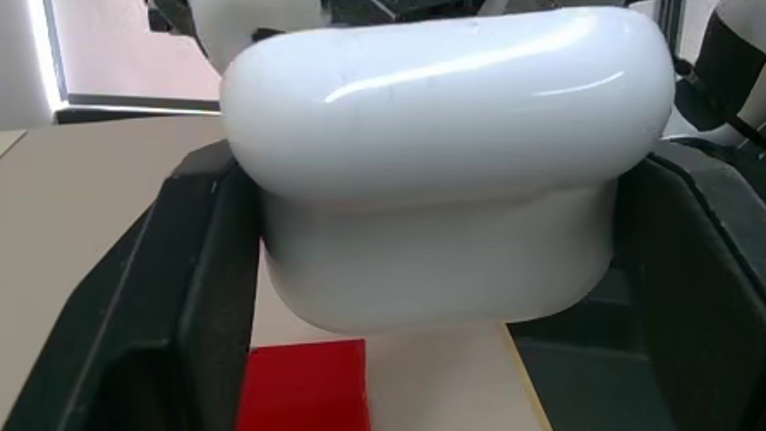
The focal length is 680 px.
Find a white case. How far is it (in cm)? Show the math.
Pixel: (443, 158)
Edges: (262, 189), (642, 157)
Apparent size = √((642 − 262)² + (189 − 157)²) = 381 px
Real size ≈ 4.5 cm
Distance from the camera = focal length × real size / apparent size = 680 × 4.5 / 381 = 8.0 cm
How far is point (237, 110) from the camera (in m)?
0.078
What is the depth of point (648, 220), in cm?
8.2
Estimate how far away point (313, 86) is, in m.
0.075
